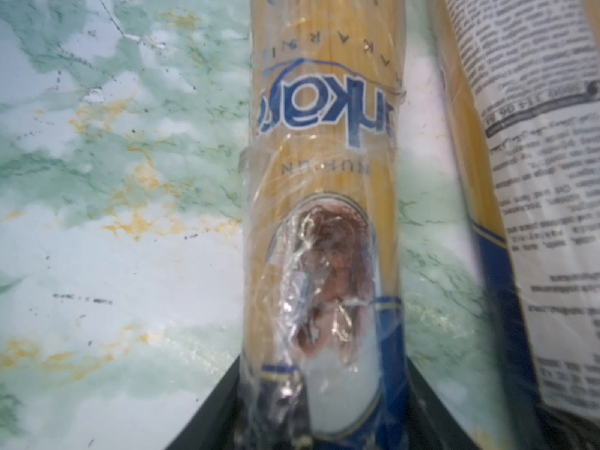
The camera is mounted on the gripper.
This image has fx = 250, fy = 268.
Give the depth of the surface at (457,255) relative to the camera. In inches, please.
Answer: Roughly 3.9 inches.
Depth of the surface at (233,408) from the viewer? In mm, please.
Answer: Roughly 64 millimetres.
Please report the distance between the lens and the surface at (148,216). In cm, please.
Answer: Roughly 12.1 centimetres.
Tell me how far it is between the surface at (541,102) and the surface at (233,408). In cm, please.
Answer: Roughly 12.2 centimetres.
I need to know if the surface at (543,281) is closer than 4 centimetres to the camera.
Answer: No.
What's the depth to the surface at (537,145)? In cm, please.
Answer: Roughly 7.3 centimetres.
